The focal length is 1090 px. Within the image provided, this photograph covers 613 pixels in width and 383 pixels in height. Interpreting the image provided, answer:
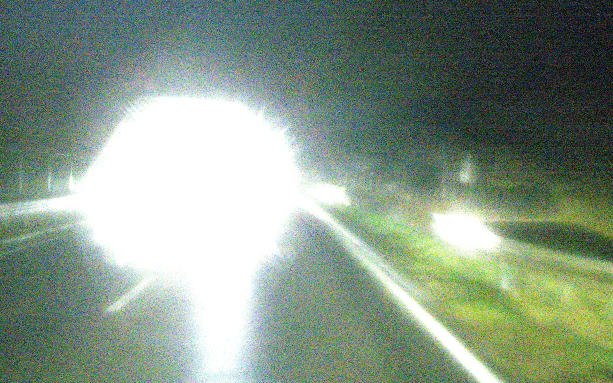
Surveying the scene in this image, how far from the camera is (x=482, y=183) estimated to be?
17.5 meters

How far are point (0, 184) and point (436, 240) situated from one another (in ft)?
41.1

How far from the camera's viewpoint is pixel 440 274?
15633 mm

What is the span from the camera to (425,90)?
53.0 m

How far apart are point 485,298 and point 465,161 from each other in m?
5.75

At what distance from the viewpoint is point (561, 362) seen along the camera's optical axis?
875cm

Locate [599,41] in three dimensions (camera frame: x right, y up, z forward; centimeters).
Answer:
(714, 351, 2652)

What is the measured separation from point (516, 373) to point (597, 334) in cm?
200

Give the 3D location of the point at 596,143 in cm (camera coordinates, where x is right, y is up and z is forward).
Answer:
(512, 77, 1919)

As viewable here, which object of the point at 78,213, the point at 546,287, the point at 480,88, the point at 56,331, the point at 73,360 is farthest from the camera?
the point at 480,88

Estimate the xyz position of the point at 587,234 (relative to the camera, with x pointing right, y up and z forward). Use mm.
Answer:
(4178, -683, 16140)

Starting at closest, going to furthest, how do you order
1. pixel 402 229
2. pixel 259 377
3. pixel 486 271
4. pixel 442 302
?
pixel 259 377, pixel 442 302, pixel 486 271, pixel 402 229

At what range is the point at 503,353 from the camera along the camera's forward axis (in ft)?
30.5

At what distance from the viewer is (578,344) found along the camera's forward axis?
9738 mm

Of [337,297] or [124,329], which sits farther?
[337,297]

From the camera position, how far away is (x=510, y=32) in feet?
112

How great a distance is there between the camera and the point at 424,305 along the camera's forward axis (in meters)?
12.7

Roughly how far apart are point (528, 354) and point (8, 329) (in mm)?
4996

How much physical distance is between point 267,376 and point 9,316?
4353 mm

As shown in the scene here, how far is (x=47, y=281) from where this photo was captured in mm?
15046

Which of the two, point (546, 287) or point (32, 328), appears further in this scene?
point (546, 287)

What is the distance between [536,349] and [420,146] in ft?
55.6

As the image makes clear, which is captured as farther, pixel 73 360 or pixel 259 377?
pixel 73 360
